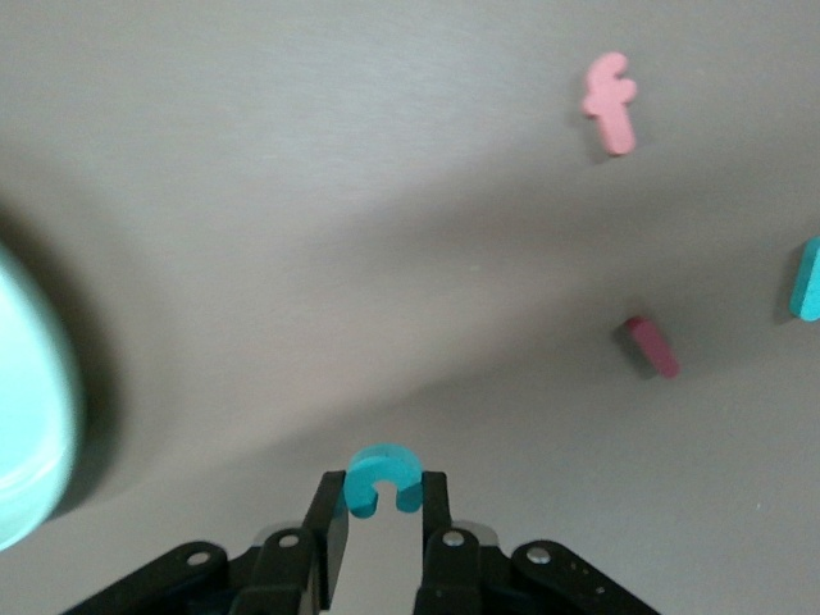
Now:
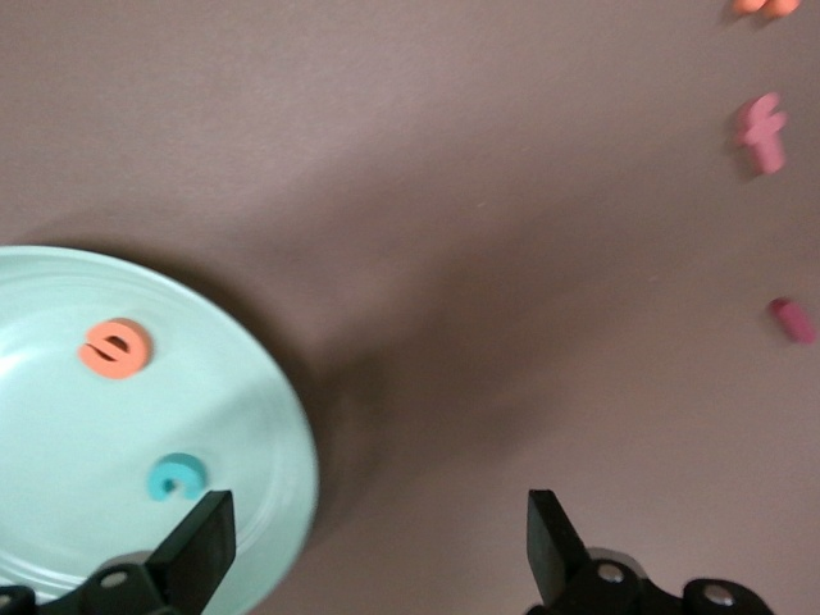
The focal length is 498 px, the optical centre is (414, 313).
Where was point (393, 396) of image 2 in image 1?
[174, 357]
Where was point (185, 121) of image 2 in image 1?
out of view
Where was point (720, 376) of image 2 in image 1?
[556, 400]
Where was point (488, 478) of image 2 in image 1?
[280, 465]
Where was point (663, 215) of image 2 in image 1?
[482, 195]
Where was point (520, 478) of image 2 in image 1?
[315, 472]
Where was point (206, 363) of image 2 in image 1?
out of view
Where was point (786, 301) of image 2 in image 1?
[639, 321]
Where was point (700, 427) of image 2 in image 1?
[530, 456]
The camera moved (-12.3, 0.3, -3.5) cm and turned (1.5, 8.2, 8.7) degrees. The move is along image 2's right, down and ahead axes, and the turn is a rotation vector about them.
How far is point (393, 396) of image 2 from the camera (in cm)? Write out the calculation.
Match in image 1: (174, 357)
Lens distortion: small
Without the rotation = (174, 357) rotated by (-1.5, -8.2, -8.7) degrees = (90, 419)
Disparity in x = 90 - 393 = -303 px
Pixels from centre = 90 - 414 = -324 px
Depth = (focal length * move right - pixels from centre * move ahead) / disparity = (498 * (-12.3) - (-324) * (-3.5)) / (-303) = (-6125.4 - 1134) / (-303) = -7259.4 / (-303) = 24.0 cm
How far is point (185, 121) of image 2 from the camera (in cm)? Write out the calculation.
Match in image 1: out of view, so can't triangulate
Depth by eye ~ 19.4 cm
